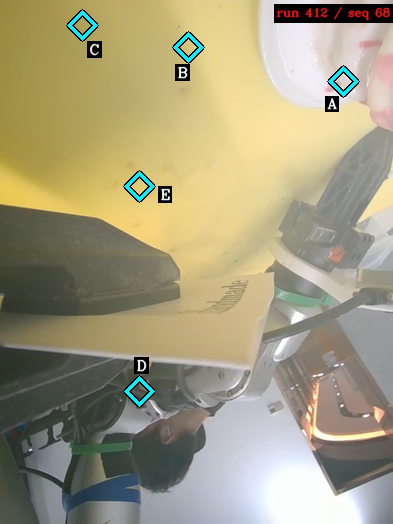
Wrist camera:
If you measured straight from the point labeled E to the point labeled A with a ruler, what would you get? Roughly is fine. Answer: 10 cm.
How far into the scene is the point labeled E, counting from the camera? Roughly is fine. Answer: 17 cm.
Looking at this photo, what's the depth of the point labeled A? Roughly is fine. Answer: 12 cm.
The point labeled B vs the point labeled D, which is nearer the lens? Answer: The point labeled B.
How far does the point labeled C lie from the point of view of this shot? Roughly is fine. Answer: 10 cm.
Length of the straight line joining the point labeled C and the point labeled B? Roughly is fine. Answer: 4 cm.
